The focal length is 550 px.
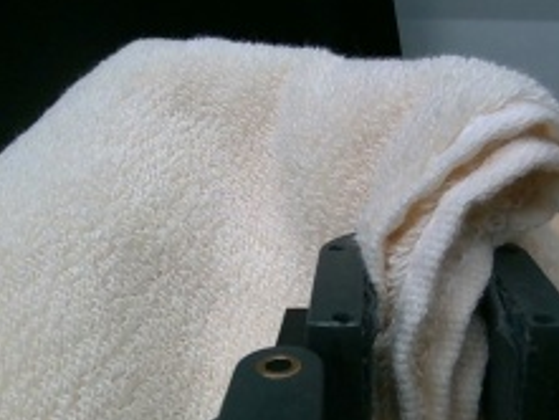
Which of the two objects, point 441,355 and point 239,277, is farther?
point 239,277

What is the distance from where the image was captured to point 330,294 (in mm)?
80

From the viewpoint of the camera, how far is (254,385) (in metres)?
0.065

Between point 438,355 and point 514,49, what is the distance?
142.7 centimetres

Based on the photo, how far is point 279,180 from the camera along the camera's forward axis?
0.130m

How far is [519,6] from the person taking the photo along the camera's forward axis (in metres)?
1.249

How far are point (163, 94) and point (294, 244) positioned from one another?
57 millimetres

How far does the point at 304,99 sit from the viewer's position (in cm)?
13.0

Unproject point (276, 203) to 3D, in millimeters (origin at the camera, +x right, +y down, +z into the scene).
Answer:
(0, -1, 130)

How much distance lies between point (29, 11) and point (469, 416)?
1.121 metres

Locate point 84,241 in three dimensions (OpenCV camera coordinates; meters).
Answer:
(-0.041, 0.007, 0.126)

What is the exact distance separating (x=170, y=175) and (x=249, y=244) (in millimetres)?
25

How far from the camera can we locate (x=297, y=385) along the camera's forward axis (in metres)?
0.065

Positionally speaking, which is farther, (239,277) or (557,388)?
(239,277)

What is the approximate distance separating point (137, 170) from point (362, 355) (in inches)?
3.24

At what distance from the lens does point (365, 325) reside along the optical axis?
7.6 cm

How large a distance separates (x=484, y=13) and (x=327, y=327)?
1.432 metres

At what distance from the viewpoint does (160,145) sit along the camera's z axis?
14.2 cm

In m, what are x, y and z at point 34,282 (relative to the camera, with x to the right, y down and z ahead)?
(-0.050, 0.015, 0.123)

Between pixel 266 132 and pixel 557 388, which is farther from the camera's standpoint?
pixel 266 132

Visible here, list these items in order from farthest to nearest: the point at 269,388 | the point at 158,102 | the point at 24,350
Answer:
the point at 158,102
the point at 24,350
the point at 269,388

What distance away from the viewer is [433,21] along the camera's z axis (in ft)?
4.695

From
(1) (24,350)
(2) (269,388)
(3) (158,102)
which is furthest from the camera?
(3) (158,102)
